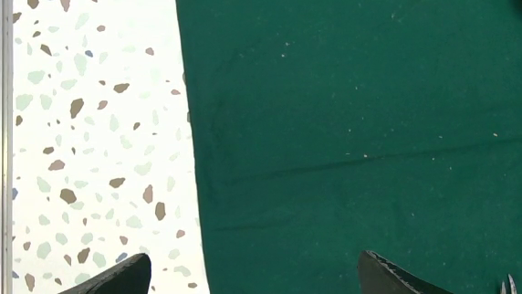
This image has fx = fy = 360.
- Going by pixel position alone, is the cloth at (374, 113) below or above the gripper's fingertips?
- above
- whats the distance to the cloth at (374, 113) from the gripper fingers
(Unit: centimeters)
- 26.9cm
